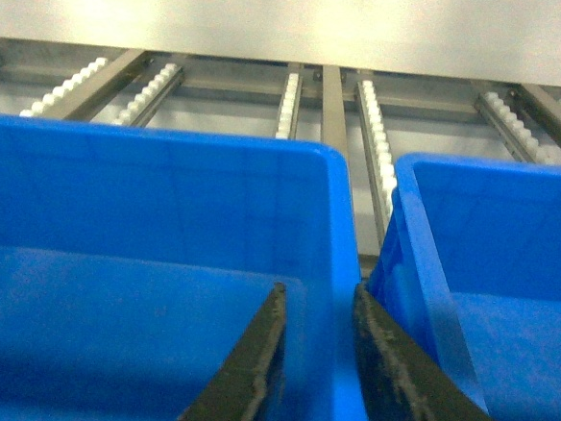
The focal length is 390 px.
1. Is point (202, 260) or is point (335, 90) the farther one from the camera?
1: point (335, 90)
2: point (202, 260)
1: point (335, 90)
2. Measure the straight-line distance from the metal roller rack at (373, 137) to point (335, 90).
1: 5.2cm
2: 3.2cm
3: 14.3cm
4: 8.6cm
3: 14.3cm
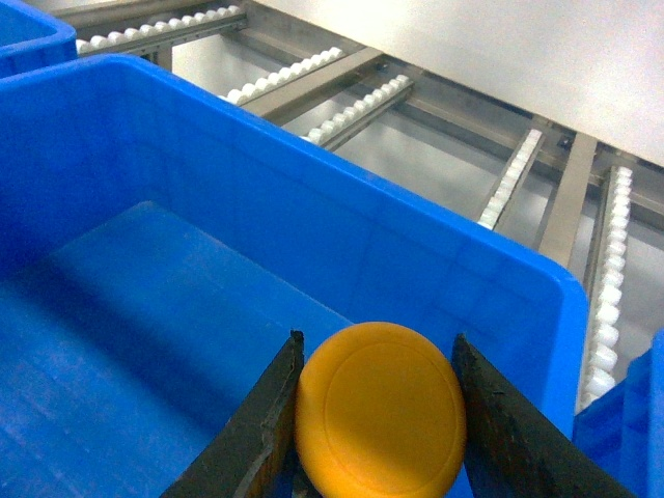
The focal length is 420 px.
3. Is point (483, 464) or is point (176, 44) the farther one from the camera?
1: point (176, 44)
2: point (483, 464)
1: point (176, 44)
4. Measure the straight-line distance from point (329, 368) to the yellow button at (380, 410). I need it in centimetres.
1.2cm
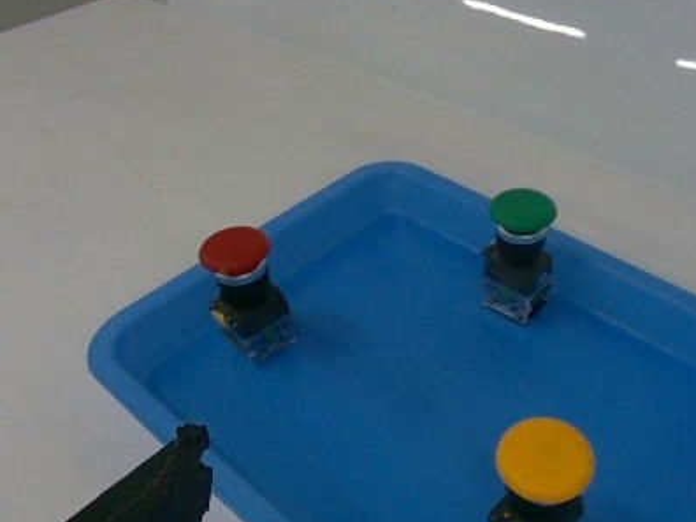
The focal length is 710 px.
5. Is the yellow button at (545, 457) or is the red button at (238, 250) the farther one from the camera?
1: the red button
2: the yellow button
1: the red button
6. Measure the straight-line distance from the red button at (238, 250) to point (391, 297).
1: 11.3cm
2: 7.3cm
1: 11.3cm
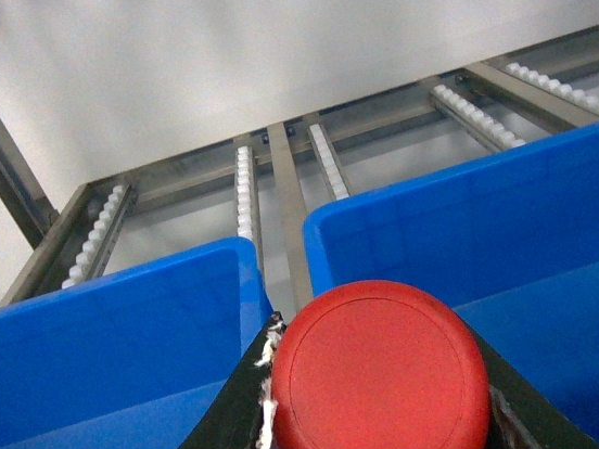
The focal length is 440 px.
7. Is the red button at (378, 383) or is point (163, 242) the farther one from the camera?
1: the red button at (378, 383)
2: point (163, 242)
2: point (163, 242)
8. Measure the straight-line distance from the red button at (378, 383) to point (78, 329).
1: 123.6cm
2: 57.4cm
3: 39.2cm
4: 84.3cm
3: 39.2cm
